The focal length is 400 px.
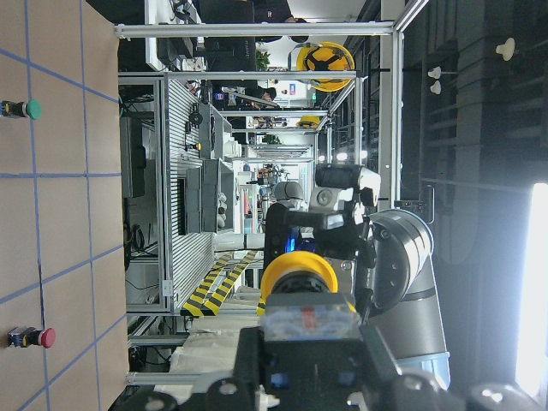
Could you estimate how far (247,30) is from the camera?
1.300m

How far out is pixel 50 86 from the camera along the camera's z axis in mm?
903

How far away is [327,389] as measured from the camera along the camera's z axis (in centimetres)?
13.1

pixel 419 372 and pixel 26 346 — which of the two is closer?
pixel 419 372

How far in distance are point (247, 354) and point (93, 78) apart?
46.15 inches

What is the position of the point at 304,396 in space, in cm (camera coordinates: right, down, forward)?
(0.8, 6.3, 13.1)

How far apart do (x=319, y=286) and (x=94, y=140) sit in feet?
3.571

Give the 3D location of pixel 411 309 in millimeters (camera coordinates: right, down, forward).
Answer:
(133, 106, 407)

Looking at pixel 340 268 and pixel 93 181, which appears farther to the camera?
pixel 93 181

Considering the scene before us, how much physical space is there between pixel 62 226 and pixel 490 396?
1.020 meters

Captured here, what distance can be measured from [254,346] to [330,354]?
0.083 ft

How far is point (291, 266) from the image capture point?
0.199 meters

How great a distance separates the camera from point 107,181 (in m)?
1.184

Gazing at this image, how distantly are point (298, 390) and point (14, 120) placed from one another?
87.1cm

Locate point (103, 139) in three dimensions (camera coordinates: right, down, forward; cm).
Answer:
(-51.6, -19.1, 116.3)

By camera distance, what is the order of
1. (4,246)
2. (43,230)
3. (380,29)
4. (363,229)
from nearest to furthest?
(363,229) < (4,246) < (43,230) < (380,29)

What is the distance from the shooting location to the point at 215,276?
238.9cm

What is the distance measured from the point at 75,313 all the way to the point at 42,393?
19.5cm

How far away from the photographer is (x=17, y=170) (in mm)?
793

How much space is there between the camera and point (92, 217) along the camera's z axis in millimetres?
1093

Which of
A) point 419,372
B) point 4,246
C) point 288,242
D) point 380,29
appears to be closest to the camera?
point 419,372

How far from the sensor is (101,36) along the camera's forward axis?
1159 millimetres

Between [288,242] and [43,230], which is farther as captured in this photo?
[43,230]
